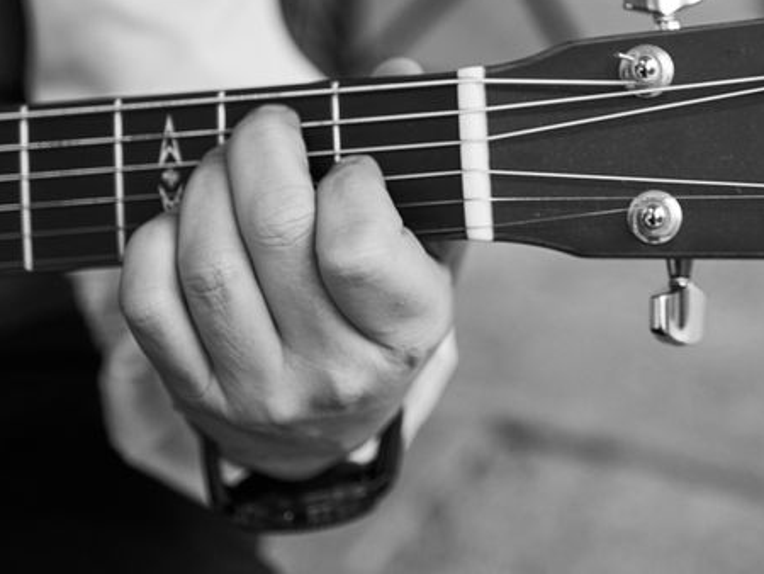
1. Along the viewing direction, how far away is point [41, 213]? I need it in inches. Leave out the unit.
20.8
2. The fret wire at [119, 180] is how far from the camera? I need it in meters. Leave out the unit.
0.518
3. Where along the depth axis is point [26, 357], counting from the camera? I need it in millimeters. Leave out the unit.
655
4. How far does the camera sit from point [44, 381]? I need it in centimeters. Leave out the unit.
64.6
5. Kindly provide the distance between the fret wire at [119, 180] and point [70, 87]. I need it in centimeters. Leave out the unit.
19.3
